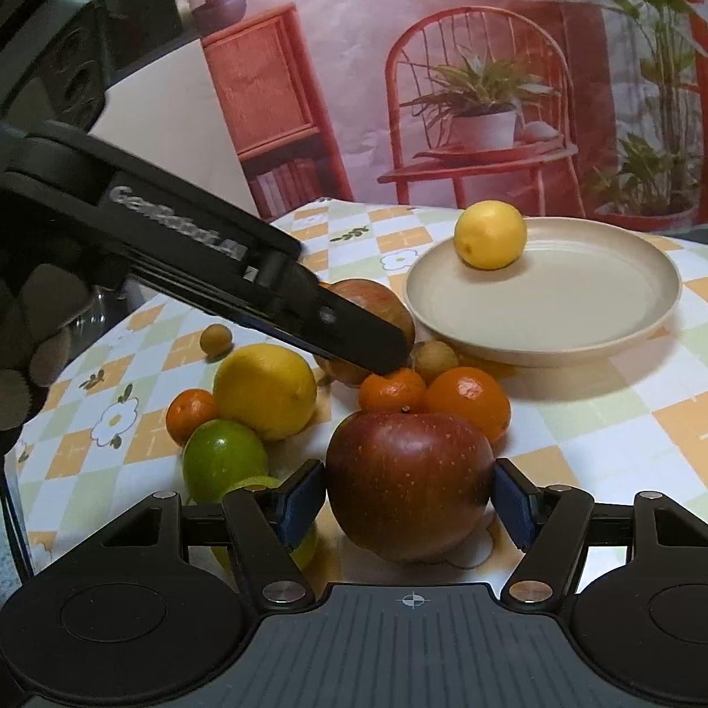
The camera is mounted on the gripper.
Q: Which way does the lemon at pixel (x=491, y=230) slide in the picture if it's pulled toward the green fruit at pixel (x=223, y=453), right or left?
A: left
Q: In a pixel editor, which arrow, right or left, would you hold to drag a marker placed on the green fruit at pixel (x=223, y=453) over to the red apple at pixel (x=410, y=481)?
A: right
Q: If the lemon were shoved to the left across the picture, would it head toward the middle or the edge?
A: the middle
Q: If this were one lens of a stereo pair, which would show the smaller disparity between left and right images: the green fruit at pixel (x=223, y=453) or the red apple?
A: the green fruit
